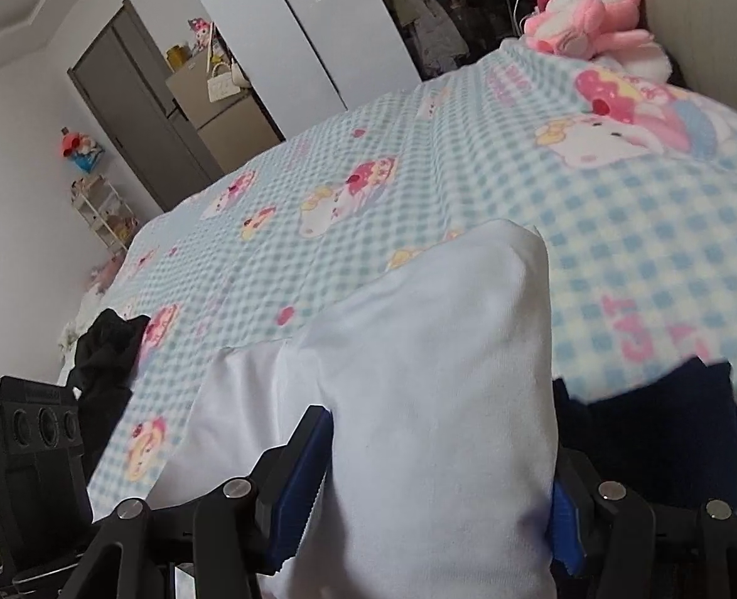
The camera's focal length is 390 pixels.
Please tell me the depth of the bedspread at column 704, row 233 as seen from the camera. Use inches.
approx. 8.0 in

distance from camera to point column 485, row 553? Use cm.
approx. 6.9 cm

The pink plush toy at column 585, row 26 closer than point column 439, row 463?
nope

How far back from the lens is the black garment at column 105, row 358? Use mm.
approx. 664 mm

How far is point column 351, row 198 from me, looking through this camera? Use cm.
approx. 69.1 cm

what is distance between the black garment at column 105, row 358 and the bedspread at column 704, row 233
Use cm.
approx. 94.2 cm

